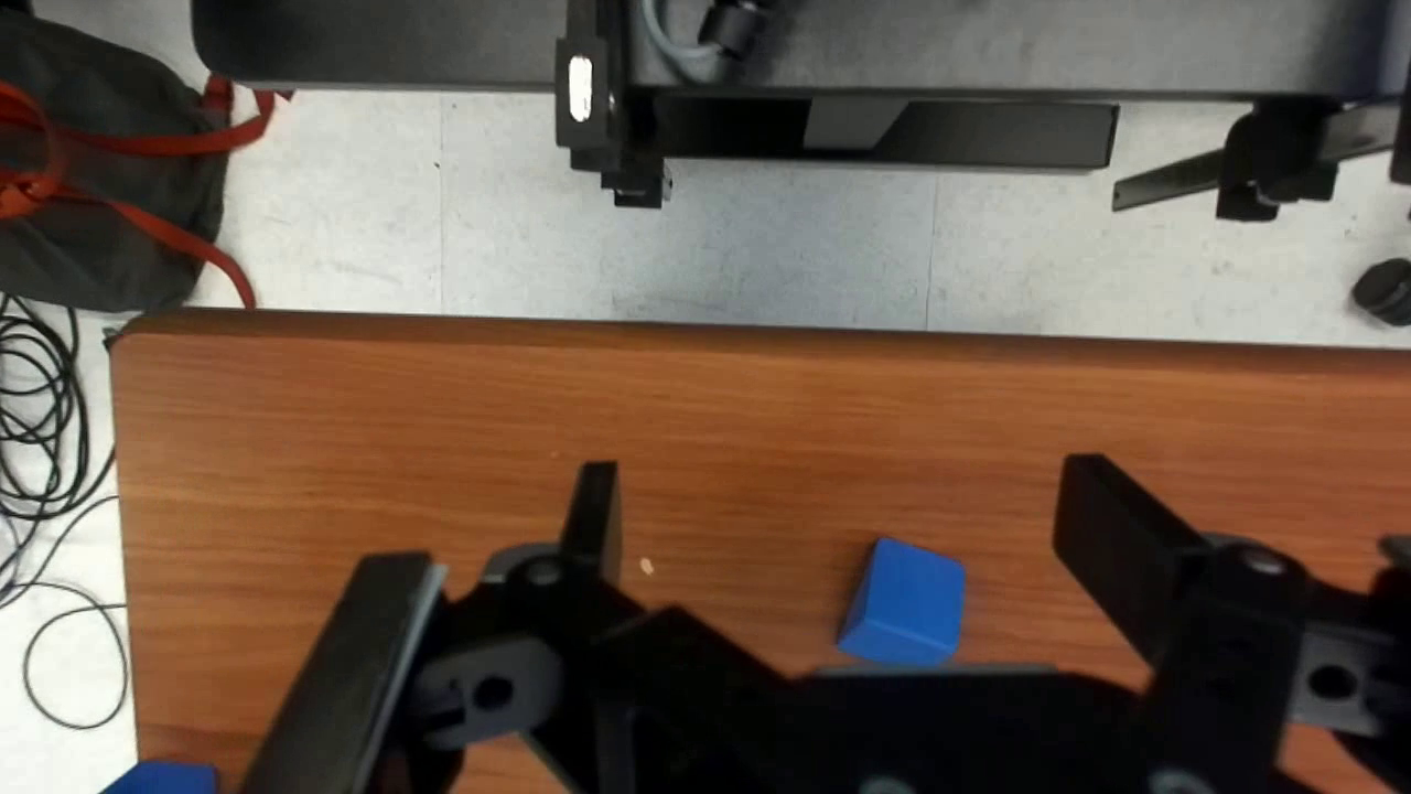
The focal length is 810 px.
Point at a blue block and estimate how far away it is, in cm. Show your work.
Location: (909, 597)
Endpoints: (855, 591), (961, 627)
Apparent size = sqrt((961 - 855)^2 + (627 - 591)^2) = 112 px
True size: about 3.3 cm
Depth = focal length * true size / apparent size = 810 * 3.3 / 112 = 23.9 cm
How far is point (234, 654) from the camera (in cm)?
28.2
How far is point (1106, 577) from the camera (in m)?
0.14
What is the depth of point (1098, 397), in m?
0.25
